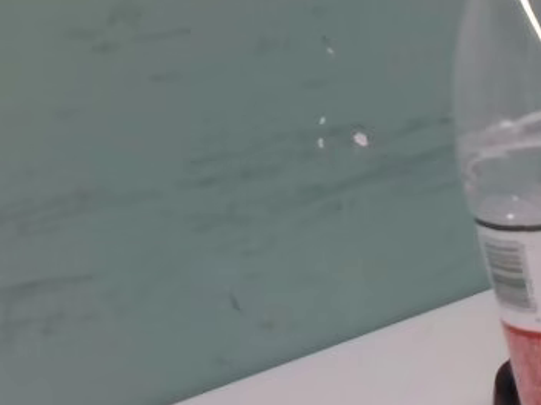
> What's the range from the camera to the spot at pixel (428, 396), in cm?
The spot at pixel (428, 396) sits 48.1 cm from the camera.
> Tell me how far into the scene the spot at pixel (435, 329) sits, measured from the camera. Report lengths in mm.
The depth of the spot at pixel (435, 329) is 572 mm.
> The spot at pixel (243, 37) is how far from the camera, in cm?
Measured from the camera, the spot at pixel (243, 37) is 55.4 cm away.
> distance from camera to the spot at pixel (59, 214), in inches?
The distance from the camera to the spot at pixel (59, 214) is 21.1 in.
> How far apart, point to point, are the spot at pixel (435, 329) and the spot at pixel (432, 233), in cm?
The distance from the spot at pixel (435, 329) to the spot at pixel (432, 233) is 6.7 cm.
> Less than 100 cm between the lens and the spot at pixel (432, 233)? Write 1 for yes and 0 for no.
1
